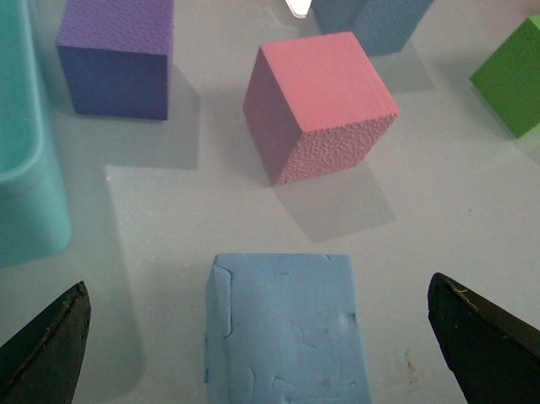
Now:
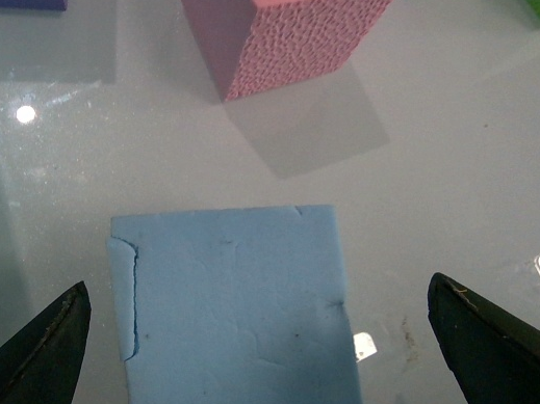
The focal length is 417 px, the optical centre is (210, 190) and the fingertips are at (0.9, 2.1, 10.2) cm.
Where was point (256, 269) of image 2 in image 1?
[301, 290]
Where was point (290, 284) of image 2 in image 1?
[322, 301]
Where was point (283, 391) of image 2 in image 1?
[318, 364]
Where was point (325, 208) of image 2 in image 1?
[344, 256]
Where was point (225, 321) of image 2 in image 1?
[283, 319]
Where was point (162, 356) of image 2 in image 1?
[247, 337]
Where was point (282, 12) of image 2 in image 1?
[317, 134]
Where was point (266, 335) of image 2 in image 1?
[308, 330]
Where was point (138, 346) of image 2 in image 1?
[233, 329]
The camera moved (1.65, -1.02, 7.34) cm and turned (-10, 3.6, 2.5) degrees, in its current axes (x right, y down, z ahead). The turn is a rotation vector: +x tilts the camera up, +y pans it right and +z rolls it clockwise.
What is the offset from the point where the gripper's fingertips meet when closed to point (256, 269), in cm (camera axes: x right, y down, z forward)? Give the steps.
In image 1: (301, 290)
Lens distortion: small
With the camera's turn undone = (301, 290) rotated by (10, -3.6, -2.5) degrees = (274, 211)
Parallax in y = 211 - 269 = -58 px
Pixels from centre = 211 - 190 = 21 px
Depth = (focal length * move down - pixels from centre * move ahead) / parallax = (417 * (-1.02) - 21 * 7.34) / (-58) = (-425.34 - 154.14) / (-58) = -579.48 / (-58) = 10.0 cm
Right of the camera = (x - centre x) * depth / focal length = (256 - 210) * 10.0 / 417 = 1.1 cm
Down from the camera = (y - centre y) * depth / focal length = (269 - 190) * 10.0 / 417 = 1.9 cm
Offset = (right, down, depth) - fingertips = (1.1, 1.9, 10.0) - (0.9, 2.1, 10.2) = (0.2, -0.2, -0.2) cm
Is that point where the fingertips would close? yes
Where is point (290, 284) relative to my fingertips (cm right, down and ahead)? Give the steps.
In image 1: (322, 301)
Lens distortion: small
With the camera's turn undone = (322, 301) rotated by (10, -3.6, -2.5) degrees = (294, 221)
Parallax in y = 221 - 284 = -63 px
Pixels from centre = 221 - 190 = 31 px
Depth = (focal length * move down - pixels from centre * move ahead) / parallax = (417 * (-1.02) - 31 * 7.34) / (-63) = (-425.34 - 227.54) / (-63) = -652.88 / (-63) = 10.4 cm
Right of the camera = (x - centre x) * depth / focal length = (290 - 210) * 10.4 / 417 = 2.0 cm
Down from the camera = (y - centre y) * depth / focal length = (284 - 190) * 10.4 / 417 = 2.3 cm
Offset = (right, down, depth) - fingertips = (2.0, 2.3, 10.4) - (0.9, 2.1, 10.2) = (1.1, 0.2, 0.2) cm
Is that point where the fingertips would close? yes
